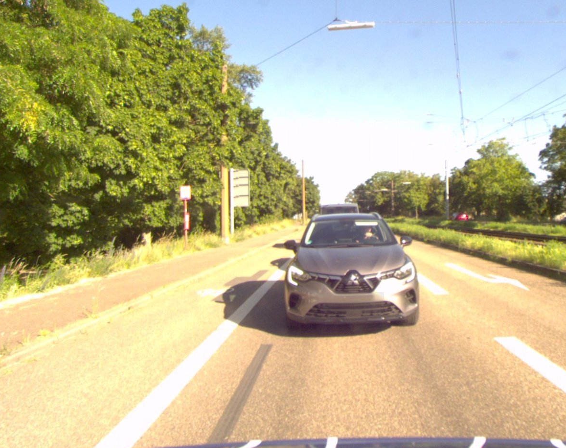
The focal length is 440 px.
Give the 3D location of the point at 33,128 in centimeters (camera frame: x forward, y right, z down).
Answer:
(610, -317, -124)

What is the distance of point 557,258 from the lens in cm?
976

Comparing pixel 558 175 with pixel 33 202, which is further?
pixel 558 175

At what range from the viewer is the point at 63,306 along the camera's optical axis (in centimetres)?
917

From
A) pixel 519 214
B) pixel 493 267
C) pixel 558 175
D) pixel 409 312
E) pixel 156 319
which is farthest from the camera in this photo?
pixel 519 214

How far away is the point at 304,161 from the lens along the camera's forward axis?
77.9 m

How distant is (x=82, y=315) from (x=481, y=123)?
25040 millimetres

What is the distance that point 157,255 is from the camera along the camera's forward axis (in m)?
17.2

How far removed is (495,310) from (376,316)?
10.4ft

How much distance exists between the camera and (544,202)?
5784cm

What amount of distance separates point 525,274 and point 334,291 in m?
7.90

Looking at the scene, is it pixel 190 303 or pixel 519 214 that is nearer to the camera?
pixel 190 303

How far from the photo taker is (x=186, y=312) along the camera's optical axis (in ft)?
27.2

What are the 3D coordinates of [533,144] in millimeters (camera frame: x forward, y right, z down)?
(25279, 15679, -4953)

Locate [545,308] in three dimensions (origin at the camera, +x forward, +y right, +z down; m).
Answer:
(6.86, 4.46, 1.42)

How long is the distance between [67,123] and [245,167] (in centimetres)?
2636

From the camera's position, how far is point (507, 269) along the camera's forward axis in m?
11.6

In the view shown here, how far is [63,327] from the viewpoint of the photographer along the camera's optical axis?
734 cm

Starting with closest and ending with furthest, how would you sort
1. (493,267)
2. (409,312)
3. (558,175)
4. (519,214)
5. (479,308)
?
(409,312)
(479,308)
(493,267)
(558,175)
(519,214)

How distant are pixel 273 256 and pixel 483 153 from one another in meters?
58.2

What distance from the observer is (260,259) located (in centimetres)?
1791

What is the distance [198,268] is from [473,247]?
9867 millimetres

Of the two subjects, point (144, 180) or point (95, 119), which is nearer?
point (95, 119)
